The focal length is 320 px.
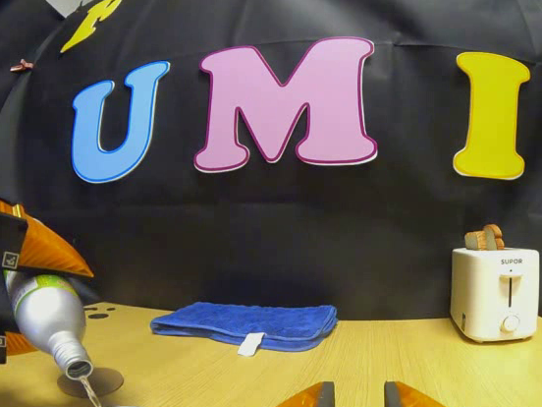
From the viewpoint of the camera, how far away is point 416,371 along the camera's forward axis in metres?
0.325

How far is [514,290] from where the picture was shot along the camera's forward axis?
34.6 cm

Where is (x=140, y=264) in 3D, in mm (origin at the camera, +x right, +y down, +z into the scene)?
(-340, 159, 745)

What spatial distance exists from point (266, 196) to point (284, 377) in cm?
39.6

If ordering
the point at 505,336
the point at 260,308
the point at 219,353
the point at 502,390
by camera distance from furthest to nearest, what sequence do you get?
the point at 260,308 > the point at 219,353 > the point at 505,336 > the point at 502,390

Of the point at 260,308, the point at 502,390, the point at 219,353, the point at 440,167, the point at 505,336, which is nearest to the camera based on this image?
the point at 502,390

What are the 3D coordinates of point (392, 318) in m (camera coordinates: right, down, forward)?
(0.257, 0.283, 0.605)

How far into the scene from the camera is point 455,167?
540 millimetres

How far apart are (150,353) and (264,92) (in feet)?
1.913

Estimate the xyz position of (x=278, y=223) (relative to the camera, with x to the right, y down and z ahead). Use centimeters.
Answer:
(1.5, 4.6, 64.5)

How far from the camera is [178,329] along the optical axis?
0.579 metres

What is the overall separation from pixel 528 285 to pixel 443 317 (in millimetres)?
279

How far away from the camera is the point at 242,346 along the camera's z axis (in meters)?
0.479

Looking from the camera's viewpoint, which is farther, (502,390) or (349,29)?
(349,29)

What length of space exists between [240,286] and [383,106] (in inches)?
20.73

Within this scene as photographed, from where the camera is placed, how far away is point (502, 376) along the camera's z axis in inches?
9.74

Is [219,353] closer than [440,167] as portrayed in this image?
Yes

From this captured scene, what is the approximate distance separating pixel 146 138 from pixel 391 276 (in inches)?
25.56

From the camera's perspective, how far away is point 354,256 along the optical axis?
61.3cm

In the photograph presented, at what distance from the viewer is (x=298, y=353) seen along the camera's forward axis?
1.496 feet

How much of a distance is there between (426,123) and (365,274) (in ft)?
1.227

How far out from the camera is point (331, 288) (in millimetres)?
633

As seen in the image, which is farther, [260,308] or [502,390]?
[260,308]
